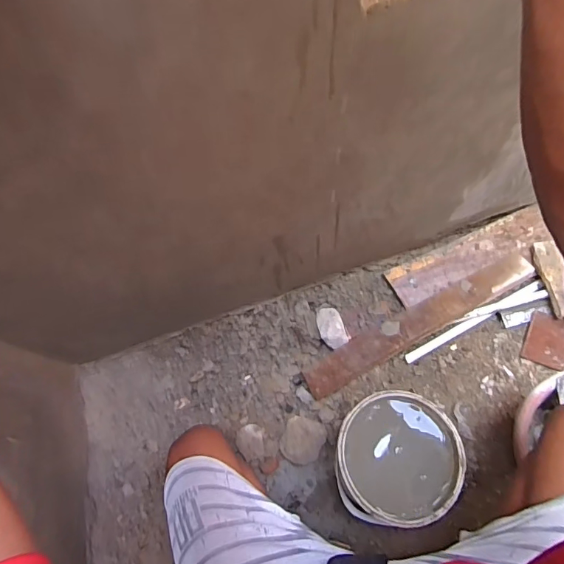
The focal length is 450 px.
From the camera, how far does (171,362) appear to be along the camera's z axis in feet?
2.94

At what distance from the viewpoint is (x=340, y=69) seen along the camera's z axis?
0.42 meters

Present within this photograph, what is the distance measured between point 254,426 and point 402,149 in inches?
21.61

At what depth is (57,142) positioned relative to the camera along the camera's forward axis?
0.37 meters

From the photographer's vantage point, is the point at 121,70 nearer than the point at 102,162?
Yes

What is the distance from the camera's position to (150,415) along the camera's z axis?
870 millimetres

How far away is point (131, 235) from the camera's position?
543 mm

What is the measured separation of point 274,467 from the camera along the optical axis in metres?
0.81

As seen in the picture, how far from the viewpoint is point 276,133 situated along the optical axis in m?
0.47

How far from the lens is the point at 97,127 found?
37.3cm

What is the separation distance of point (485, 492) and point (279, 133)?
69.4 cm

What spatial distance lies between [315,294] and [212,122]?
551 mm

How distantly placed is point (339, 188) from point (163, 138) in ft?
0.90

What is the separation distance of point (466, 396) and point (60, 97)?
0.80 m

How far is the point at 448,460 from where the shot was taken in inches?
26.09

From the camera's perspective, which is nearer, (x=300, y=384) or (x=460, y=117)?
(x=460, y=117)

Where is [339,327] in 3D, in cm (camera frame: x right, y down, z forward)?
(10.8, 8.6, 85.0)

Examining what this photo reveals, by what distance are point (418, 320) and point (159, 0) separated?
26.91 inches

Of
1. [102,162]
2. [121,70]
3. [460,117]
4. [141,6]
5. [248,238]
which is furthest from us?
[248,238]

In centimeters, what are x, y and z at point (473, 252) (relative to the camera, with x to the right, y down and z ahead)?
(39.1, -6.1, 91.7)

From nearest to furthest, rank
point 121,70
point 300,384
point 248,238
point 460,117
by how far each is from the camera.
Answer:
point 121,70 < point 460,117 < point 248,238 < point 300,384

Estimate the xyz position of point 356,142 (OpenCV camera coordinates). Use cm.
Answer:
(8.9, -16.4, 53.1)

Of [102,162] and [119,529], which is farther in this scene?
[119,529]
